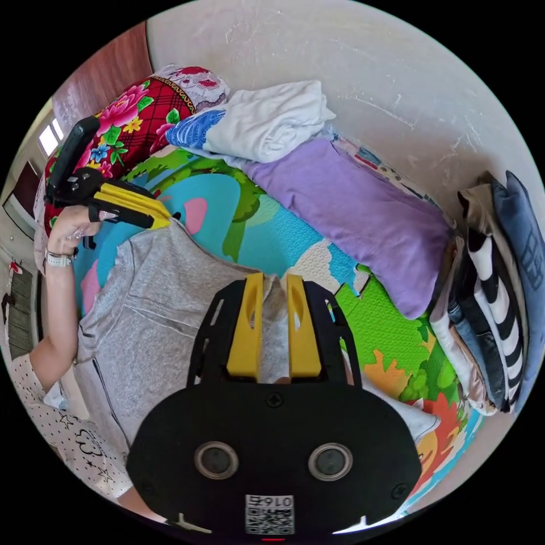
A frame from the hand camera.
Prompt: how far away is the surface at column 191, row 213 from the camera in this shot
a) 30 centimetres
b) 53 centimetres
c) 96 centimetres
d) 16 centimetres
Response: a

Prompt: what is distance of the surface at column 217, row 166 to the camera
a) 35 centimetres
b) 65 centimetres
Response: a

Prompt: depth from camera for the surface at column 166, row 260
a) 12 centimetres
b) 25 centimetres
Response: b

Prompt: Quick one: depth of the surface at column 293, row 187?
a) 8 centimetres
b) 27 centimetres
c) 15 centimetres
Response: b

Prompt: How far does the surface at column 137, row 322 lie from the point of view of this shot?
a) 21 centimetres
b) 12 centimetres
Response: a

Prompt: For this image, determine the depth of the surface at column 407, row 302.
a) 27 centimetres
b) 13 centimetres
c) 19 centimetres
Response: c

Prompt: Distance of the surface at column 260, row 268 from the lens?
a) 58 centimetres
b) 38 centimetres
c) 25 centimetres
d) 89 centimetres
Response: c

